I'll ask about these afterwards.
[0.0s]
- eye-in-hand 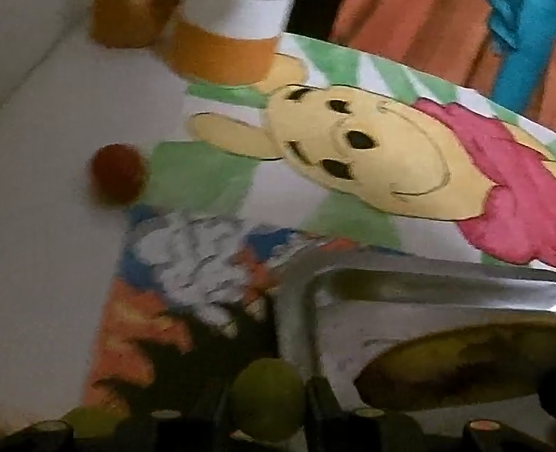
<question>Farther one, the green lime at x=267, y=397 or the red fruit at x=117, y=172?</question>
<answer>red fruit</answer>
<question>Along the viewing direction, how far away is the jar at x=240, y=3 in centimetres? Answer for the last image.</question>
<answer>34.0</answer>
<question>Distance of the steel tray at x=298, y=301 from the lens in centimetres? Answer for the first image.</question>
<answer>24.6</answer>
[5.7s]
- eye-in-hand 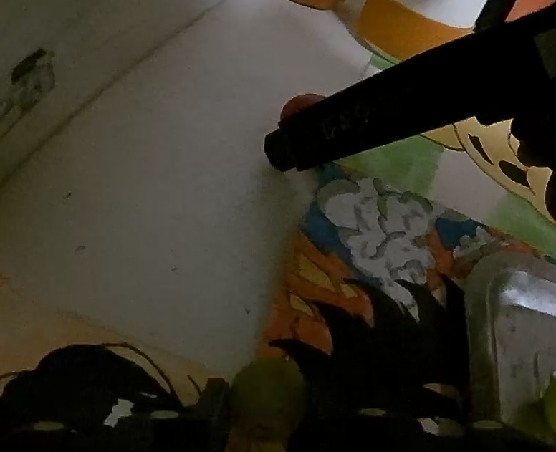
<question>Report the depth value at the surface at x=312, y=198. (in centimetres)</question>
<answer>24.9</answer>
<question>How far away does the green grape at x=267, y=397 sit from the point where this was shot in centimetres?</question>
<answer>15.0</answer>
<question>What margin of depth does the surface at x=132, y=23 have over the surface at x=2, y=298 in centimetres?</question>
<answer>7.5</answer>
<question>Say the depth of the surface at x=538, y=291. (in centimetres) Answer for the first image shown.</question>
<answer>29.1</answer>
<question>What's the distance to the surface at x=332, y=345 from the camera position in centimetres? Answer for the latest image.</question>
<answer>19.7</answer>
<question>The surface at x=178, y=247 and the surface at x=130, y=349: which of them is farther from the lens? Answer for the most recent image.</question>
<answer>surface at x=178, y=247</answer>
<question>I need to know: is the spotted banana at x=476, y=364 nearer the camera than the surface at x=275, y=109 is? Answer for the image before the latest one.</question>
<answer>Yes</answer>
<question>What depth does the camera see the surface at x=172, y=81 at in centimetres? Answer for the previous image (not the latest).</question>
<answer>38.2</answer>
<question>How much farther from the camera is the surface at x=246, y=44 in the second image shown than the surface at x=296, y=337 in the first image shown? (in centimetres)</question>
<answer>9.6</answer>
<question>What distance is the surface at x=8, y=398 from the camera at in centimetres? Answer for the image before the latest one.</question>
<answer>18.5</answer>
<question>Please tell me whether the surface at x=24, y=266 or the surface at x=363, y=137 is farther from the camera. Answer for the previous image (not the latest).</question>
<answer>surface at x=363, y=137</answer>
